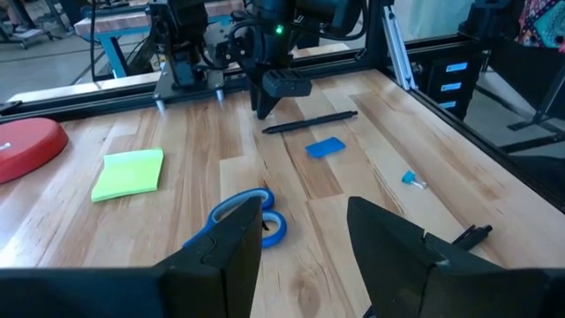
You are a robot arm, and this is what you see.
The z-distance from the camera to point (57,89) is six hundred twenty-six millimetres.
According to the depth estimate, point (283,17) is three hundred thirty-six millimetres from the camera.
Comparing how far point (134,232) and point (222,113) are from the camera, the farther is point (222,113).
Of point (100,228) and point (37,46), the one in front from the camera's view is point (100,228).
